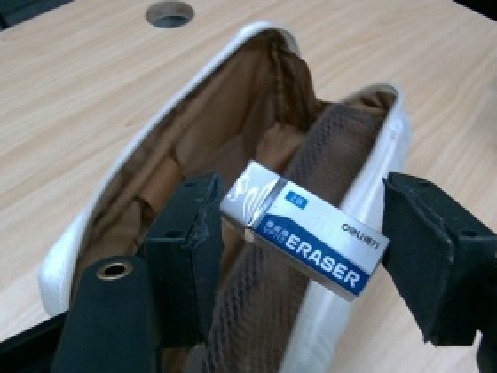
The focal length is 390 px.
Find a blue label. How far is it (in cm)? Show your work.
Position in the image: (281, 231)
Edge pixels: (263, 220), (363, 285)
Span in the image = sqrt((363 - 263)^2 + (285 - 220)^2) = 119 px
True span: about 2.7 cm
Distance = focal length * true span / span in the image = 390 * 2.7 / 119 = 8.8 cm
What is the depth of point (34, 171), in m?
0.285
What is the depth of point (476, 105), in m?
0.351
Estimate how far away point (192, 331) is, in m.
0.081
